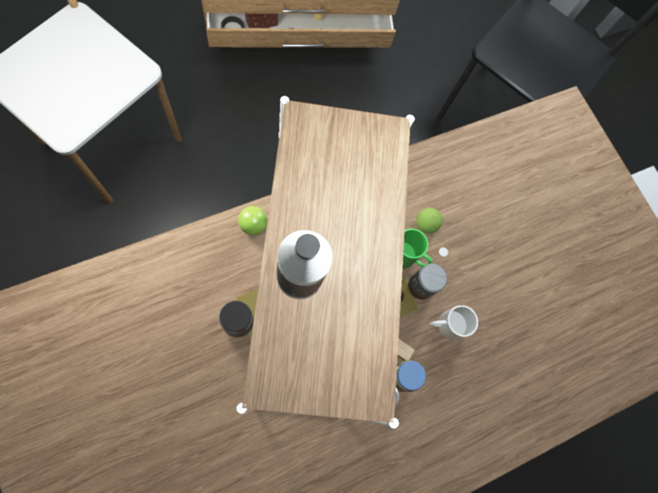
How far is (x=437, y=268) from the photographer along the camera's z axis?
1.26m

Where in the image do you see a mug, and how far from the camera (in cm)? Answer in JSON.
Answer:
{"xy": [458, 322], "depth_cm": 133.7}

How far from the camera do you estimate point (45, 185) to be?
2.00m

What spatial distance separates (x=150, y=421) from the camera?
1186mm

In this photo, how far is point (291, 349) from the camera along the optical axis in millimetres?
719

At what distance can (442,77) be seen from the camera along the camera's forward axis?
2.37 metres

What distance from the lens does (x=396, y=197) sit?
2.641ft

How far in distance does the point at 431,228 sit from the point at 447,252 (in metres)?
0.10

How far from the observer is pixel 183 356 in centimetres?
123.6

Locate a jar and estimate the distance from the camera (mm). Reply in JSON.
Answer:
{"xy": [410, 376], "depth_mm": 1165}

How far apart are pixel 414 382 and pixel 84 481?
78.4 cm

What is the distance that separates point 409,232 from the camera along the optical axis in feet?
4.28

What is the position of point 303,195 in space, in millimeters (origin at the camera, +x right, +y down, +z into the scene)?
(-39, -79, 788)

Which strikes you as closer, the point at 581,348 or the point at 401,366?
the point at 401,366

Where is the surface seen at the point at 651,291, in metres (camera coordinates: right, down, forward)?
(0.921, 0.128, 1.433)

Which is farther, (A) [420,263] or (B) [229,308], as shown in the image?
(A) [420,263]

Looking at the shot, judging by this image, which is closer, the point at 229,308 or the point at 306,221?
the point at 306,221

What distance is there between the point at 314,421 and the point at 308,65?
1.65 m

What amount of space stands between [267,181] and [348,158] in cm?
133.9
